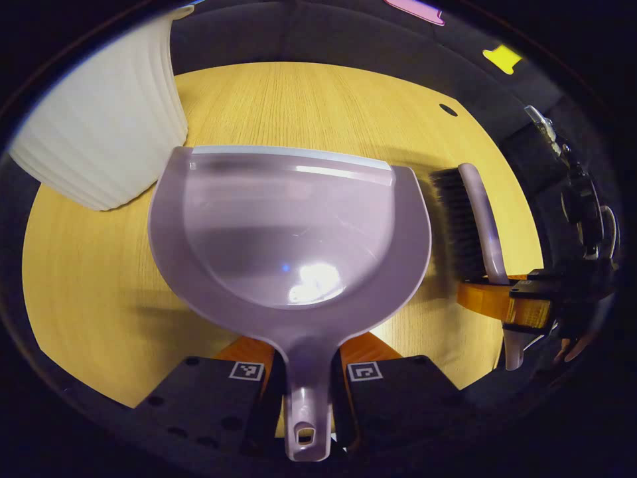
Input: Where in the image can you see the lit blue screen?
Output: Not in frame
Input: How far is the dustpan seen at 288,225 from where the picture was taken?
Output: 15.2 centimeters
